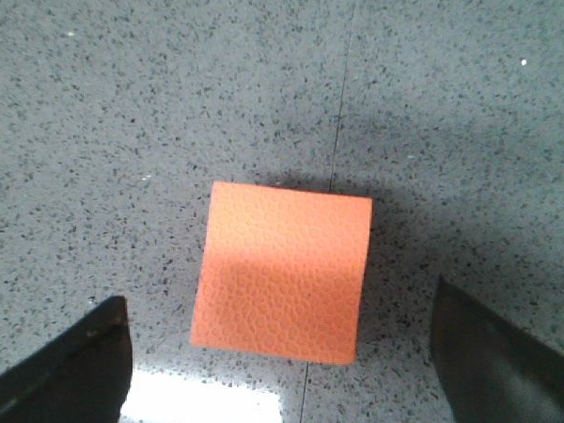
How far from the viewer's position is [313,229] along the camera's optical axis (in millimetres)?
172

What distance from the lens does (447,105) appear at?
9.48 inches

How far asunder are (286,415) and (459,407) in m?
0.13

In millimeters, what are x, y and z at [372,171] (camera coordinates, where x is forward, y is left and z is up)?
(236, -46, 20)

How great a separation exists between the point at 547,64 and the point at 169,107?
0.20 meters

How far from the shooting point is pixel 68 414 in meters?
0.08

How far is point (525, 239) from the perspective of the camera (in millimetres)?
228

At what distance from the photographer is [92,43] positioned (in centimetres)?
25.3

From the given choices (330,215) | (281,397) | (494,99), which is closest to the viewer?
(330,215)

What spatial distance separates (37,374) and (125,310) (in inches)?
1.16

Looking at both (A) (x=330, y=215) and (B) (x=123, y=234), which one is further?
(B) (x=123, y=234)

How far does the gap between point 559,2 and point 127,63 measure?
0.771 feet

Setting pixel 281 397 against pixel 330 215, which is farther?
pixel 281 397

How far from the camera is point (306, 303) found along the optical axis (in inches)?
6.57

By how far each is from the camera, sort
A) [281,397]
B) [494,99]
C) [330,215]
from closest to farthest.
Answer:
[330,215]
[281,397]
[494,99]

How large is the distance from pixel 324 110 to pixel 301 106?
1.3cm

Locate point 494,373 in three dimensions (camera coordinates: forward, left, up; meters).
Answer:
(0.087, -0.039, -0.030)

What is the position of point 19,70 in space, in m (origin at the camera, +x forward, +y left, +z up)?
(0.252, 0.145, 0.077)

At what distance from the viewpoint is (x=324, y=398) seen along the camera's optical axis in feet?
0.72

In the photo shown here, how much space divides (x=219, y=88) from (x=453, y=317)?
18.3 cm

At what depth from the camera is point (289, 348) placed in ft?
0.54

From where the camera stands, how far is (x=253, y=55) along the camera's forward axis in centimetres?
24.9

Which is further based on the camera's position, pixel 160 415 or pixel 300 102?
pixel 300 102
